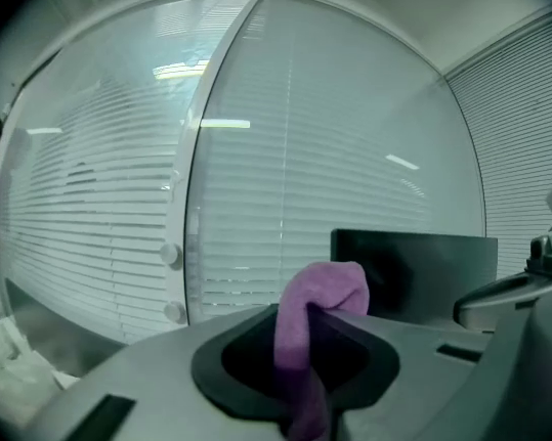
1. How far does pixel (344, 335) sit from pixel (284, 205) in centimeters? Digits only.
21
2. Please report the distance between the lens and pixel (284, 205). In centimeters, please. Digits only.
25
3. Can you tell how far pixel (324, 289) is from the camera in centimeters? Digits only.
8
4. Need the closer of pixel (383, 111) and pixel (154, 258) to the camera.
pixel (154, 258)
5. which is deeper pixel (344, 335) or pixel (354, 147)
pixel (354, 147)
